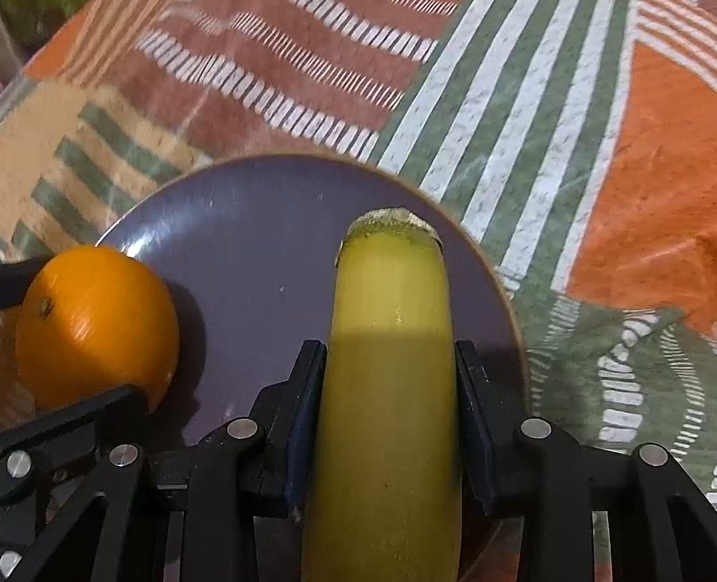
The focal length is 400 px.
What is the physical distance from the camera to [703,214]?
132 mm

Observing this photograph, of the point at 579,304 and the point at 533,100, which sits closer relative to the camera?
the point at 579,304

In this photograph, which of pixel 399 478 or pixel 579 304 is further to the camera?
pixel 579 304

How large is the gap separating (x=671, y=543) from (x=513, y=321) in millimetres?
89

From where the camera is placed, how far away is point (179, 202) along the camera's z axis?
165 mm

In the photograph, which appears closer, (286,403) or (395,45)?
(286,403)

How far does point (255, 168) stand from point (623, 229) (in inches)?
6.59

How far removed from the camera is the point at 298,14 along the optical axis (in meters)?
0.186

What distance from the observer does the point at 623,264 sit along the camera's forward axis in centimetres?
14.7

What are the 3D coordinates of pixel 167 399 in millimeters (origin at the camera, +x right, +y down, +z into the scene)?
(-74, 43, 140)

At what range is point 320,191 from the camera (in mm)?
157

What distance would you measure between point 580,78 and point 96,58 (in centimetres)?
34.4

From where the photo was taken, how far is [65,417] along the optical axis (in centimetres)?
8.5

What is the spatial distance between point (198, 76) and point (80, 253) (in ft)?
0.404

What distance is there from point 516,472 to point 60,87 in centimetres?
36.8

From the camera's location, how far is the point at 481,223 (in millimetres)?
172

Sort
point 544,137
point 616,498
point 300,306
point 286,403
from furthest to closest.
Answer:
point 544,137 → point 300,306 → point 286,403 → point 616,498

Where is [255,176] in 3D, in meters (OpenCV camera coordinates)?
(-0.045, -0.048, 0.164)

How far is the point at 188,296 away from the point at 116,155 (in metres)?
0.099

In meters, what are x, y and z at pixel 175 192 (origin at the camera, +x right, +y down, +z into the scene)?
(-0.084, -0.043, 0.166)

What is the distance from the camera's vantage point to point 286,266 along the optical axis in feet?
0.495

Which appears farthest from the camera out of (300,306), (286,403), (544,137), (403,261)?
(544,137)

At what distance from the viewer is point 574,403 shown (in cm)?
11.5
